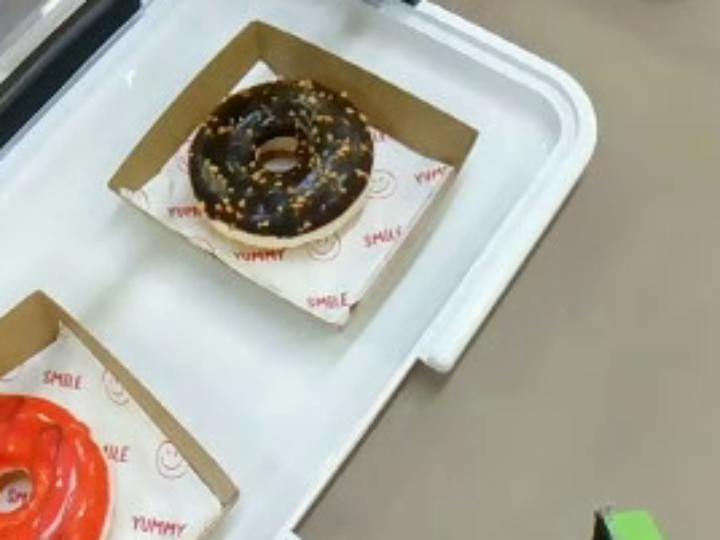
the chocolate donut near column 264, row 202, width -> About 9.1 cm
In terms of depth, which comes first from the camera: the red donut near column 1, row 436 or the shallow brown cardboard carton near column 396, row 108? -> The red donut
